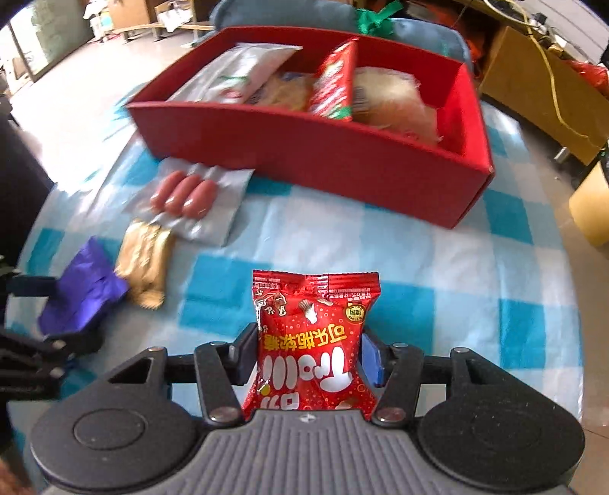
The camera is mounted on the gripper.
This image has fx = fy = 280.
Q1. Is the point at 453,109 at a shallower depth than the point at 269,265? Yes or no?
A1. no

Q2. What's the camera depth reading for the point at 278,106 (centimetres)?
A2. 22 cm

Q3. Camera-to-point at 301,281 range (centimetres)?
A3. 14 cm

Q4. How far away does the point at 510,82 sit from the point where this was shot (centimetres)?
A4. 50 cm

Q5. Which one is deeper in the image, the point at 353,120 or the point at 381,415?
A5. the point at 353,120

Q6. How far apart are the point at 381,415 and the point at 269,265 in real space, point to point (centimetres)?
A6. 14 cm

